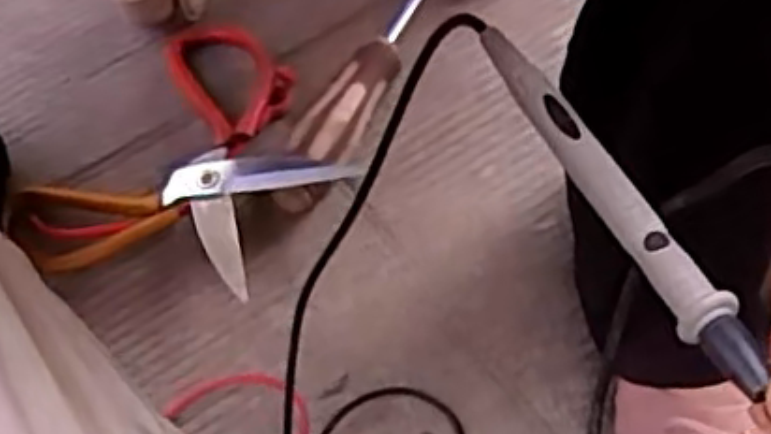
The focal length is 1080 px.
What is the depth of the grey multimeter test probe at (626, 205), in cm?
26.1
